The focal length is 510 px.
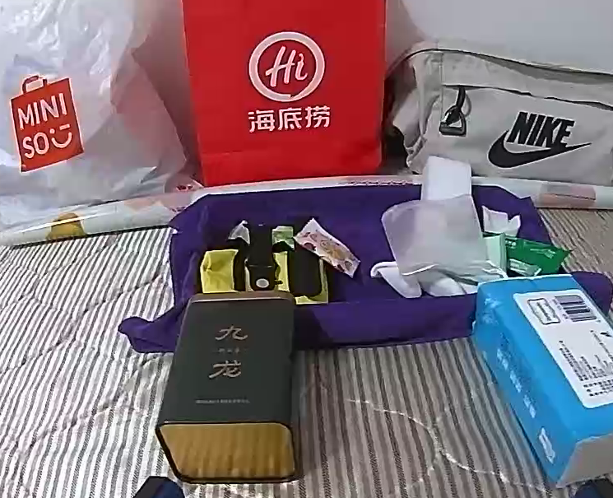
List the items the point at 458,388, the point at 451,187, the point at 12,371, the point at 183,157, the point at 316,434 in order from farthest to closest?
the point at 183,157 > the point at 451,187 > the point at 12,371 > the point at 458,388 > the point at 316,434

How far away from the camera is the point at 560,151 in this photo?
1.897 feet

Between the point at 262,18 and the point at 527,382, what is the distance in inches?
18.02

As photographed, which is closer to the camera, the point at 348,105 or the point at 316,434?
the point at 316,434

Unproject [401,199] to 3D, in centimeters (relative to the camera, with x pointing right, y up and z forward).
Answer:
(10.4, 5.6, 55.5)

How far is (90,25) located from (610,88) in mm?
645

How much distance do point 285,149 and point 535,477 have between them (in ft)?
1.51

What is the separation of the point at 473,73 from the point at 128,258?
45.2 centimetres

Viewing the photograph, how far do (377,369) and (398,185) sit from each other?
0.817 ft

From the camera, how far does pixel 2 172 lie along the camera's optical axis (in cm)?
52.9

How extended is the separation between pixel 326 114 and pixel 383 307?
0.977 ft

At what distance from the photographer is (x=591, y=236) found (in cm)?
53.6

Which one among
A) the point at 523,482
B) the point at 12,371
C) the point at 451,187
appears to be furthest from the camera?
the point at 451,187

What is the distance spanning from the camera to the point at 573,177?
588mm

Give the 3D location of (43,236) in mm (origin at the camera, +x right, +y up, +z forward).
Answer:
(-318, 27, 552)

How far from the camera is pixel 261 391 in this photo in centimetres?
27.9

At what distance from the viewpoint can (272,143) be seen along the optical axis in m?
0.61

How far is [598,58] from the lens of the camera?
2.200 ft

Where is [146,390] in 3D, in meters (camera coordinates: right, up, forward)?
(-0.126, -0.104, 0.366)

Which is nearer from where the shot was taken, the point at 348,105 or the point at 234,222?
the point at 234,222

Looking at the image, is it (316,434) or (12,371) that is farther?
(12,371)

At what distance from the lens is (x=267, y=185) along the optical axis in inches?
22.34

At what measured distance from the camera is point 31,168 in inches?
20.53
